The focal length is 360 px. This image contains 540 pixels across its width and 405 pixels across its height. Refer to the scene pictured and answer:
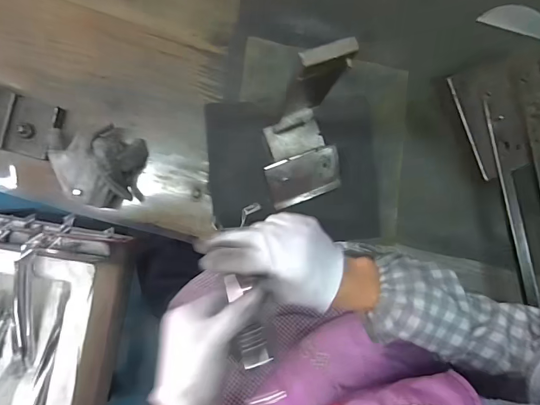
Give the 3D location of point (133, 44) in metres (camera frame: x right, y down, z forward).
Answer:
(-0.161, -0.187, 0.452)

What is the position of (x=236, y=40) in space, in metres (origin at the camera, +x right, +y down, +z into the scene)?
(-0.040, -0.201, 0.465)

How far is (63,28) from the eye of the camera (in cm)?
44.8

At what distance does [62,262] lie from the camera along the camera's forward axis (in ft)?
1.33

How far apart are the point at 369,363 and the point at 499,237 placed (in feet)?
0.79

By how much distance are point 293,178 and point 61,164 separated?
246 millimetres

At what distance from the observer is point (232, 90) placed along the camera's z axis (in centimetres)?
45.9

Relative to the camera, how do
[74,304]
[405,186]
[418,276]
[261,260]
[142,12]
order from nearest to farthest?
[261,260] → [418,276] → [74,304] → [142,12] → [405,186]

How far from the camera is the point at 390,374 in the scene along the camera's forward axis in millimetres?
397

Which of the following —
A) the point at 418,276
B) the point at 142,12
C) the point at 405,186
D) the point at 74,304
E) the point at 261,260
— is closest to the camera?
the point at 261,260

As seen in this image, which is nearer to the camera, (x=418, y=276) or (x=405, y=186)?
(x=418, y=276)

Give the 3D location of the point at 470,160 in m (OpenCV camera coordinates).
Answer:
(0.260, -0.053, 0.458)

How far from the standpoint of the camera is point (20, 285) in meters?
0.38

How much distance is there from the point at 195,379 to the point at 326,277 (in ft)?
0.45

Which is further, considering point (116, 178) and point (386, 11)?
point (386, 11)

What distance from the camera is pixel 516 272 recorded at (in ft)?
1.47

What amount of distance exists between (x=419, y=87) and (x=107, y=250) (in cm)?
48.7

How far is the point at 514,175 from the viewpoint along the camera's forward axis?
447 mm

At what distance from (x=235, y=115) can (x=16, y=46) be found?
0.26 meters

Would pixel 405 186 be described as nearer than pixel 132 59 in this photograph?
No

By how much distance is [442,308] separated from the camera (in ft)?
1.10

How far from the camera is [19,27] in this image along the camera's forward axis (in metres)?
0.44

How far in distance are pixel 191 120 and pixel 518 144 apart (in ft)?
1.35
